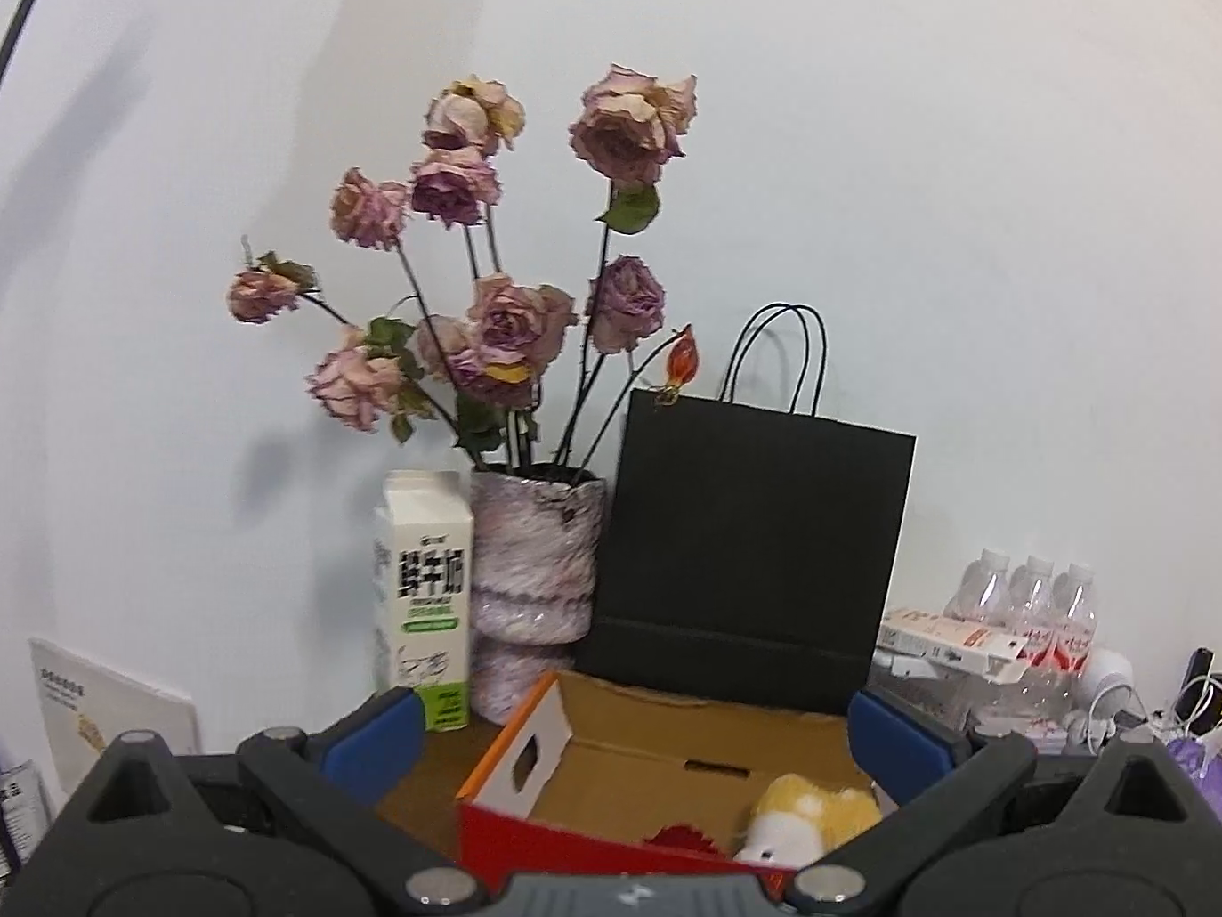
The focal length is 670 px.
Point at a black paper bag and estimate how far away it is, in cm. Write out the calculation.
Pixel: (747, 551)
Endpoints: (716, 697), (775, 411)
Size in pixels = sqrt((775 - 716)^2 + (697 - 411)^2) = 292 px
Real size ≈ 25.9 cm
Depth = focal length * real size / size in pixels = 670 * 25.9 / 292 = 59.4 cm
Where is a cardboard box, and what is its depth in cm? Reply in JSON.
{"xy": [594, 765], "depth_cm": 56.1}
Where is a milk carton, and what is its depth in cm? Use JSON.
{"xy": [425, 519], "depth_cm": 53.5}
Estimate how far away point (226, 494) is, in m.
0.710
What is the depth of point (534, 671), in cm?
60.1
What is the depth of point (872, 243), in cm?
61.8
